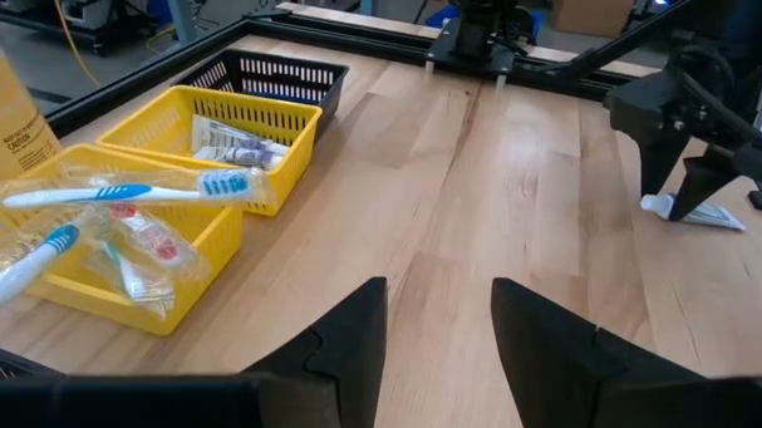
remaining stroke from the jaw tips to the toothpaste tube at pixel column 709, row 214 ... 10.8 in
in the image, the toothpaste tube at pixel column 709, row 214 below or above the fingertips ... above
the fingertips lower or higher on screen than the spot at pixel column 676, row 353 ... higher
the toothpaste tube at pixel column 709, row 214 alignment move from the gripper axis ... 11.2 in right; 2.5 in down
